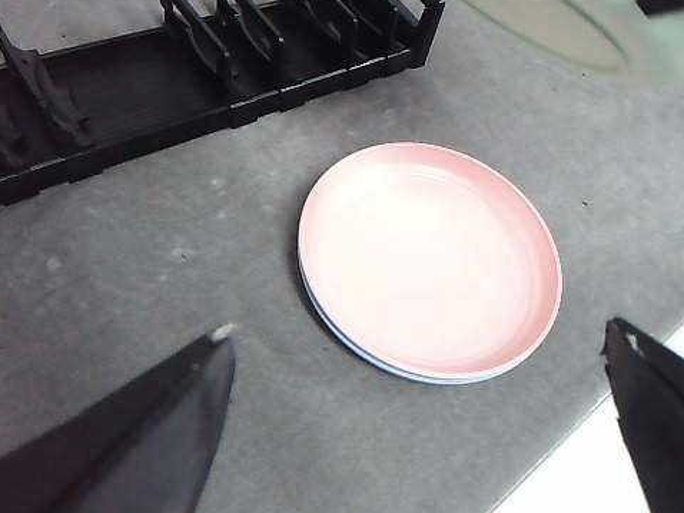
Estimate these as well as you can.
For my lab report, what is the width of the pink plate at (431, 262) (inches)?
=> 8.0
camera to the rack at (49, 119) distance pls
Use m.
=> 0.466
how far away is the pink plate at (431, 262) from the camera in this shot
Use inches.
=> 19.9
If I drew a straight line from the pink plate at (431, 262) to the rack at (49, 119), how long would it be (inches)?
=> 11.7
